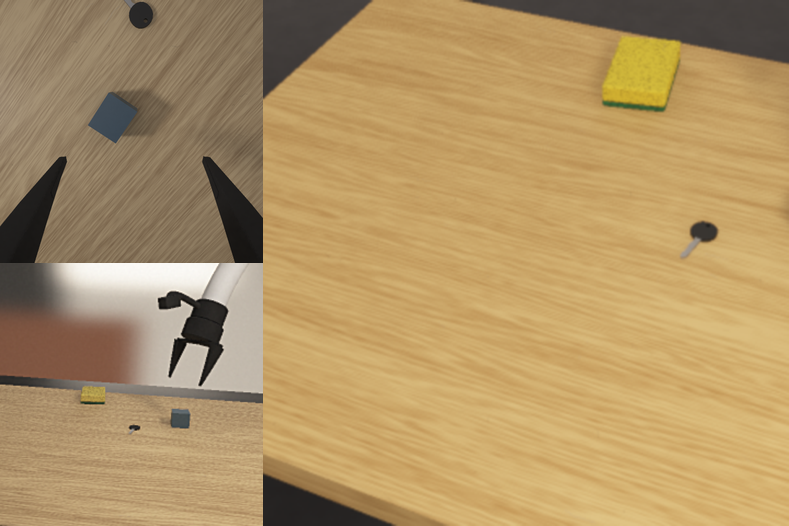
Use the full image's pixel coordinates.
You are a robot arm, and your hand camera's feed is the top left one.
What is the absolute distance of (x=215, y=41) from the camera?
0.229 meters

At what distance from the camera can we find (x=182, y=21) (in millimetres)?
226

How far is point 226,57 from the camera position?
0.231 metres

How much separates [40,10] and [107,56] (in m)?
0.081

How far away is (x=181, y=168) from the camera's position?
25.6cm

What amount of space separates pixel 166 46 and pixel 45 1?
0.427ft

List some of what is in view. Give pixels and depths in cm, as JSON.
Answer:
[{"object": "block", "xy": [113, 117], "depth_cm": 21.4}, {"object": "key", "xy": [139, 13], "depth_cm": 22.2}]

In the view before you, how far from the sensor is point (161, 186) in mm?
261

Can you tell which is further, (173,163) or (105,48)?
(173,163)

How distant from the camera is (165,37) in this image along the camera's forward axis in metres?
0.229

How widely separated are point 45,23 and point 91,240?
0.830 ft

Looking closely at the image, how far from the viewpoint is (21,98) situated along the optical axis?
0.807 feet

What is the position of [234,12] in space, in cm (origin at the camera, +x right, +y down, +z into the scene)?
(10.2, -11.8, 22.3)

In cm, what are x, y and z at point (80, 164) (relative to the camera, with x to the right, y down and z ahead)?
(-5.8, 3.9, 25.9)

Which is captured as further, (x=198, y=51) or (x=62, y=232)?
(x=62, y=232)

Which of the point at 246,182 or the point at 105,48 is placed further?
the point at 246,182

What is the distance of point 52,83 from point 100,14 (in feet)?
0.286

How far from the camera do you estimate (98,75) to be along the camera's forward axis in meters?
0.238
